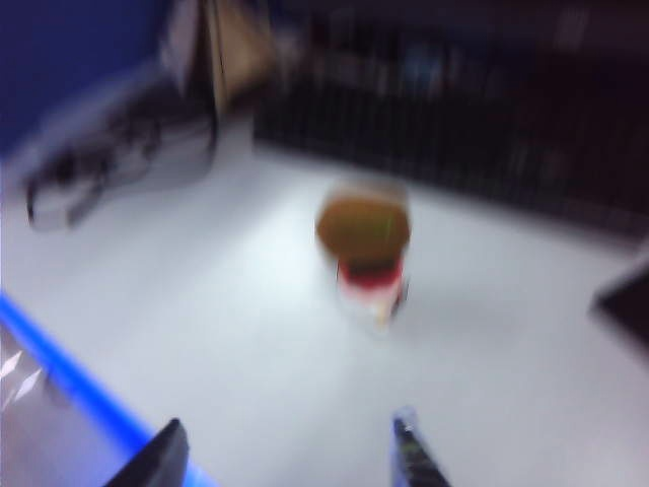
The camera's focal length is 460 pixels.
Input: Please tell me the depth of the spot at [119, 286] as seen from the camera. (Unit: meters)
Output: The spot at [119, 286] sits about 0.437m away.
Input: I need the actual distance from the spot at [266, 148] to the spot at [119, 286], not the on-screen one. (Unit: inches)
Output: Best guess: 9.3in.
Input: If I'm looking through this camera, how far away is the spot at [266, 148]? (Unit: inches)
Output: I'd estimate 22.3in.
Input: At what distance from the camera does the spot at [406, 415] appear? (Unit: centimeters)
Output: Somewhere near 33.0cm.
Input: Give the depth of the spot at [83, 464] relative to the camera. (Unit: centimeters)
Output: Its depth is about 32.0cm.
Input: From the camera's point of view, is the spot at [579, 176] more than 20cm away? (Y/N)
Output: Y
